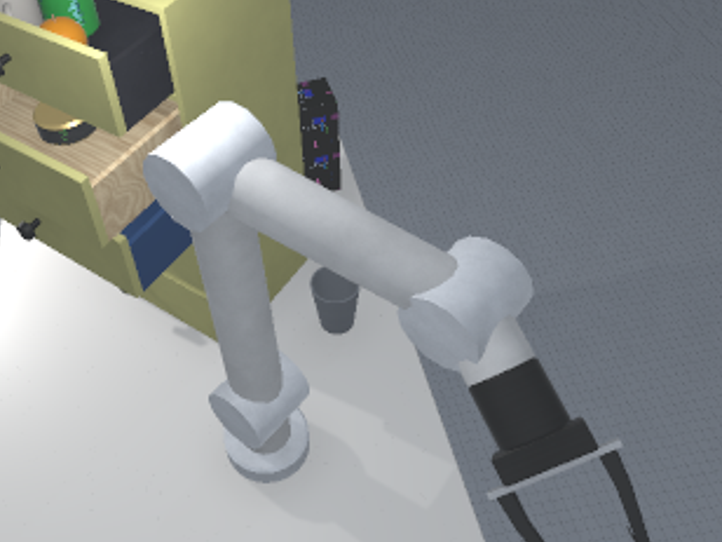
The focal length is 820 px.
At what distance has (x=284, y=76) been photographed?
3.538 feet

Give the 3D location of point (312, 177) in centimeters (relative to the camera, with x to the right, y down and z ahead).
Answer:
(-8.5, -16.5, 144.6)

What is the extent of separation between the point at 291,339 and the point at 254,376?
0.298m

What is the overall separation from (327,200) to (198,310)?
0.517 m

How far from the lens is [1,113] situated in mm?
1073

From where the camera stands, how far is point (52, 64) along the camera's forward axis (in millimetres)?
831

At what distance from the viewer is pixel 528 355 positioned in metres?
0.798

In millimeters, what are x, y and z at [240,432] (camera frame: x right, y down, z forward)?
(-154, 204, 1060)

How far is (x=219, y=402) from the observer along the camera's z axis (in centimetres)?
104.2

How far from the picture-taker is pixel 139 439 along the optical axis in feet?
3.832

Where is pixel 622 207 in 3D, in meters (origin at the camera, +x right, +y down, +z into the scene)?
(0.773, -0.199, 2.635)

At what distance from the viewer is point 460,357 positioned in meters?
0.802

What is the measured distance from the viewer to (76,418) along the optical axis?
46.75 inches

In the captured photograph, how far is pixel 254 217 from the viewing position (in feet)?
2.508
